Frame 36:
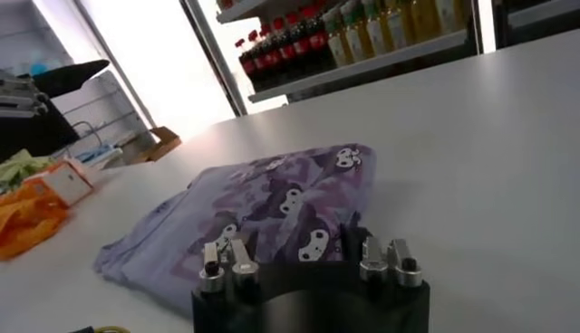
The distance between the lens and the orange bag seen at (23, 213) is 62 cm.
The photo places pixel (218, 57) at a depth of 218 cm.
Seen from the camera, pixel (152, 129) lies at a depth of 296 cm.
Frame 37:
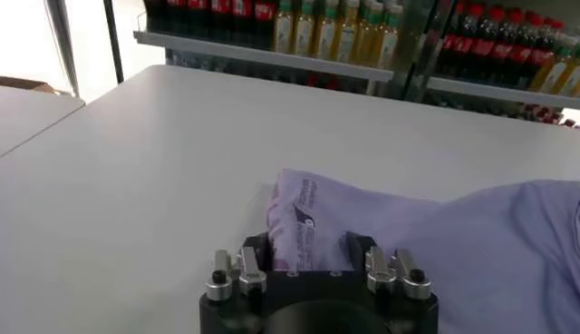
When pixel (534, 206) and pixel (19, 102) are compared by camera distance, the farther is pixel (19, 102).
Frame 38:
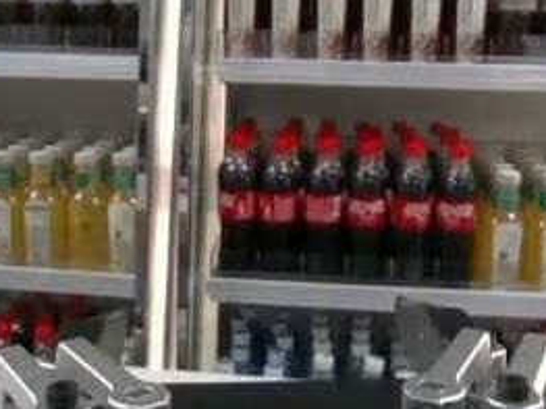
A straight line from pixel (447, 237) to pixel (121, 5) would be 66 cm long.
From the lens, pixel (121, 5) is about 114 cm away.
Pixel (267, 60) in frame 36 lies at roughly 126 cm from the camera.
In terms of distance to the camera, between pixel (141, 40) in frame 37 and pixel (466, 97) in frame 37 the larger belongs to pixel (466, 97) in frame 37.
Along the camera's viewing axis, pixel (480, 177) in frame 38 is 118 cm out.
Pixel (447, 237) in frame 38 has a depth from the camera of 112 cm.
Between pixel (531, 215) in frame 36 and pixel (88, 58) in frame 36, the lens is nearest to pixel (531, 215) in frame 36.
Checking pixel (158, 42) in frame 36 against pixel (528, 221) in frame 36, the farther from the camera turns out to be pixel (158, 42) in frame 36.
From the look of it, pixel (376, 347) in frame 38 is 126 cm from the camera.
